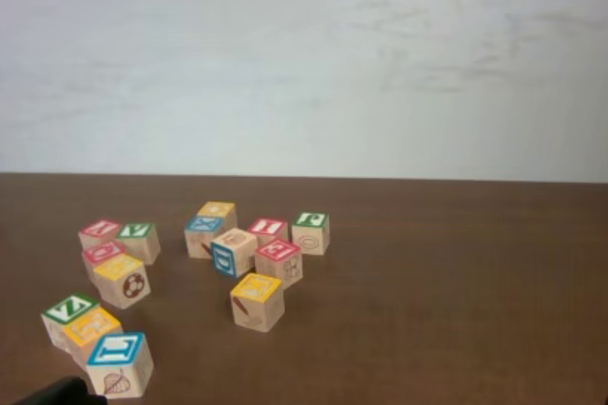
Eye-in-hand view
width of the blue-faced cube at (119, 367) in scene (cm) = 4.2
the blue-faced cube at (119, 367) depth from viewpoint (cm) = 30.3
